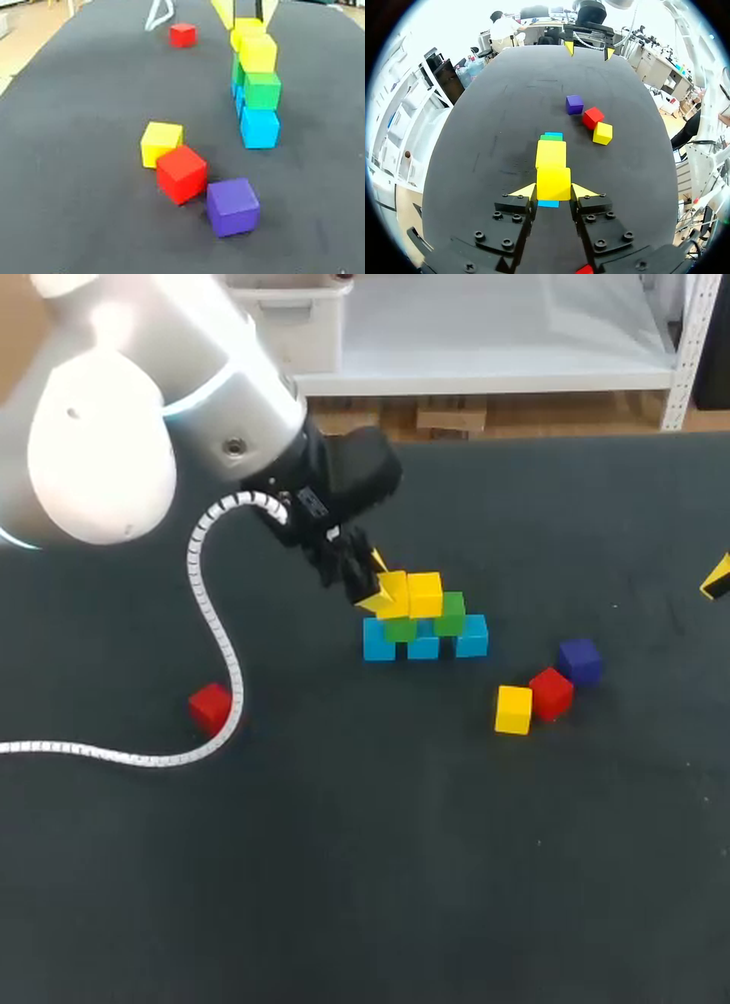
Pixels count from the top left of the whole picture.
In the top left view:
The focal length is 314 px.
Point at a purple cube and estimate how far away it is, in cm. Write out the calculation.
Pixel: (234, 206)
Opposite edges: (228, 179), (237, 234)
Size in pixels = √((237 - 228)² + (234 - 179)²) = 56 px
Actual size ≈ 4.2 cm
Depth = focal length · actual size / size in pixels = 314 · 4.2 / 56 = 23.6 cm
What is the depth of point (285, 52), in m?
0.466
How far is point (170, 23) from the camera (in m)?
0.552
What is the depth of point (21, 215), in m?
0.241
